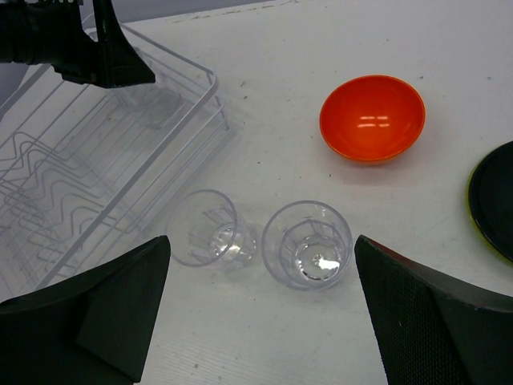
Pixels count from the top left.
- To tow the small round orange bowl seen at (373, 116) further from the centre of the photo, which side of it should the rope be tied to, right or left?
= right
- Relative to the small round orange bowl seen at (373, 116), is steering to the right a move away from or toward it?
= toward
